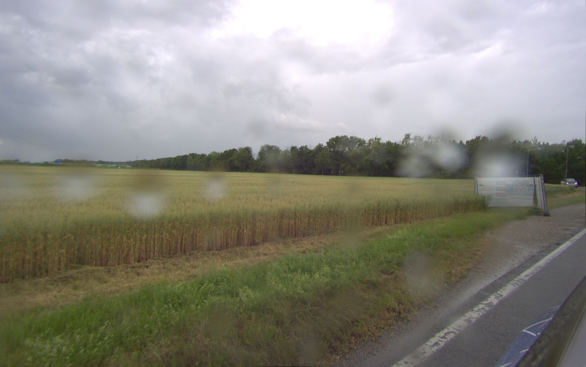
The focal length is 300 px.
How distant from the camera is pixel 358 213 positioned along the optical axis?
1051cm

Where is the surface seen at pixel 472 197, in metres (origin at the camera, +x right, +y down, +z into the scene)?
(10.03, 0.92, 16.53)

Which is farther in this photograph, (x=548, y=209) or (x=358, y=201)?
(x=548, y=209)

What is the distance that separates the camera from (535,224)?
35.9 feet

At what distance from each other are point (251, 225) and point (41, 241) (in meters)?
4.29

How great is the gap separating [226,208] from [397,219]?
7.49 m

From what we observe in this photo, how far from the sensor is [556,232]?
30.2 ft

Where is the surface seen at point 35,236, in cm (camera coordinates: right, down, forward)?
(-427, 91, 509)

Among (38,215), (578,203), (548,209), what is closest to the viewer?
(38,215)

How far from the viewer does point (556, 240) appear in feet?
25.5

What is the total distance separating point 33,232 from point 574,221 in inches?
661

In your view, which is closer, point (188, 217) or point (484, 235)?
point (188, 217)

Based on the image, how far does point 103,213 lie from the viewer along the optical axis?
6047 mm

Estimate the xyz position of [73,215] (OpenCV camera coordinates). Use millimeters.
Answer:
(-4176, 657, 5861)

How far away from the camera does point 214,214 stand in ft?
23.5

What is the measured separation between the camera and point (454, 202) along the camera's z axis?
1507 centimetres

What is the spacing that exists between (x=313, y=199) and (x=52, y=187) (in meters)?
11.9

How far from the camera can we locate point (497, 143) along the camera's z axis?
256 feet

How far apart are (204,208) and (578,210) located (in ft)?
66.7

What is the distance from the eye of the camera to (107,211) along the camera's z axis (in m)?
6.23

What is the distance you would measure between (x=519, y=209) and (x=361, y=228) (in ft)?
38.4

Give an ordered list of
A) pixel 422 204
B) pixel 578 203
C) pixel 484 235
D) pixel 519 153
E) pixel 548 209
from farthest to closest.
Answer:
pixel 519 153 → pixel 578 203 → pixel 548 209 → pixel 422 204 → pixel 484 235

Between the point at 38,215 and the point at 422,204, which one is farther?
the point at 422,204
